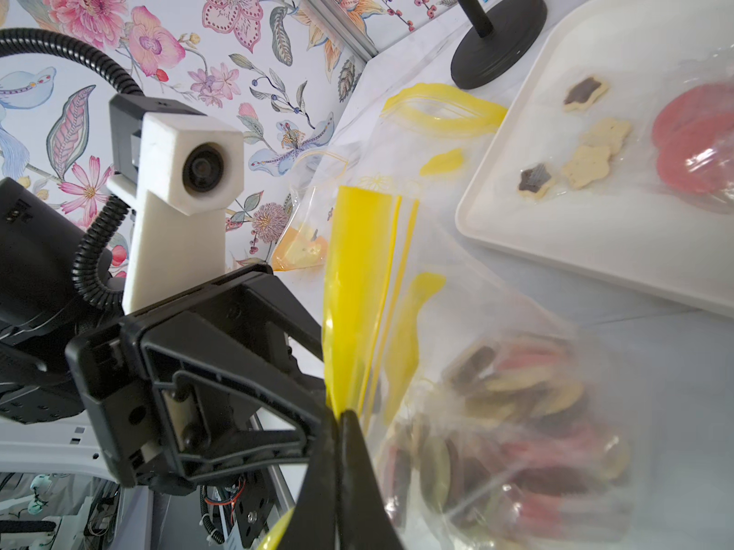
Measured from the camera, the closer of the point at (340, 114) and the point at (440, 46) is the point at (440, 46).
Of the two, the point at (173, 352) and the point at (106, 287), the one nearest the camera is the point at (173, 352).
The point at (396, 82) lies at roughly 56.1 centimetres from the camera.
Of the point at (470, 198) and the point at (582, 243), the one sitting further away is the point at (470, 198).
